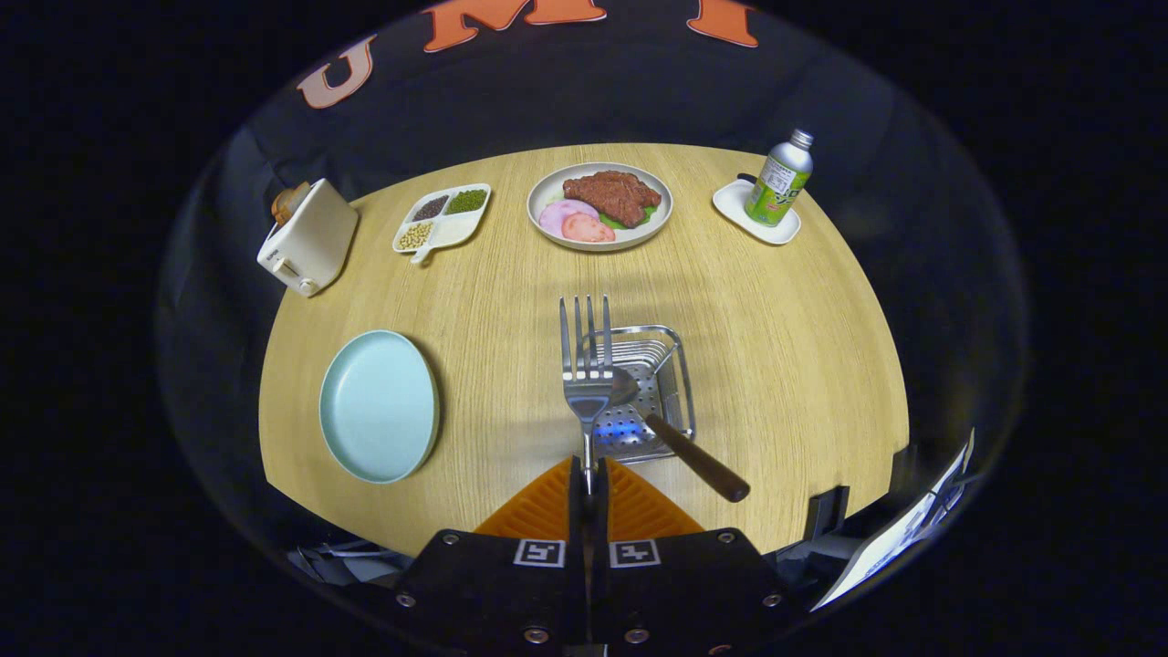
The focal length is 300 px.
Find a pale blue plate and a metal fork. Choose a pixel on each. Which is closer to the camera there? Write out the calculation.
Pale blue plate: at (379, 393), depth ≈ 30.2 cm
Metal fork: at (586, 407), depth ≈ 14.3 cm
Depths: 14.3 < 30.2
Answer: metal fork
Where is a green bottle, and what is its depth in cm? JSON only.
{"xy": [788, 165], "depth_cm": 24.7}
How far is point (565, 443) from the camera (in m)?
0.28
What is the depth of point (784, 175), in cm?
26.7
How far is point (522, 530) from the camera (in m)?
0.08
